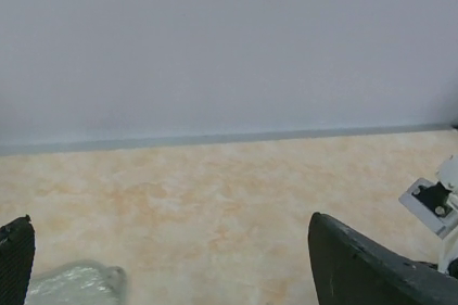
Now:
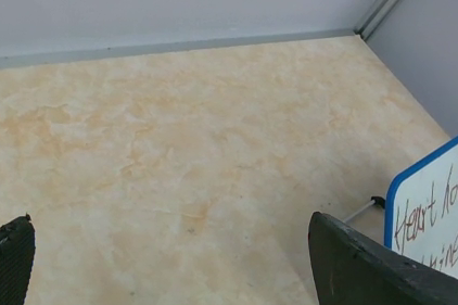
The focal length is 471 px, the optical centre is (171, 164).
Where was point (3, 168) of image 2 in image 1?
[107, 232]
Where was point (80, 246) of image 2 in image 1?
out of view
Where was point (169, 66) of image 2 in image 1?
[259, 153]
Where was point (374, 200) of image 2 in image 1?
out of view
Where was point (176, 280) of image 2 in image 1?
out of view
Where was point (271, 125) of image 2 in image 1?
[357, 212]
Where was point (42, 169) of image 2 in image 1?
[139, 236]
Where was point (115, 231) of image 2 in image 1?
[198, 296]
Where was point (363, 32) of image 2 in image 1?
out of view
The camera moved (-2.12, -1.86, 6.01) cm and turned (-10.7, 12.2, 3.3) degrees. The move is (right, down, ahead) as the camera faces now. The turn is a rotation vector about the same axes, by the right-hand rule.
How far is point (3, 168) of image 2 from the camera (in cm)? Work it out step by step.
Same point in image 1: (107, 232)
Lens distortion: small
Corrected for the turn = (107, 232) rotated by (10.7, -12.2, -3.3) degrees = (3, 151)
Parallax in y = 151 − 168 = -17 px
Pixels from centre = 151 − 164 = -13 px
Depth = (focal length × move down − pixels from centre × move ahead) ÷ parallax = (471 × (-1.86) − (-13) × 6.01) ÷ (-17) = (-876.06 − (-78.13)) ÷ (-17) = -797.93 ÷ (-17) = 46.9 cm
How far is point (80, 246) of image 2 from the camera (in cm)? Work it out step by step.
Same point in image 1: out of view, so can't triangulate
Depth ≈ 45.4 cm
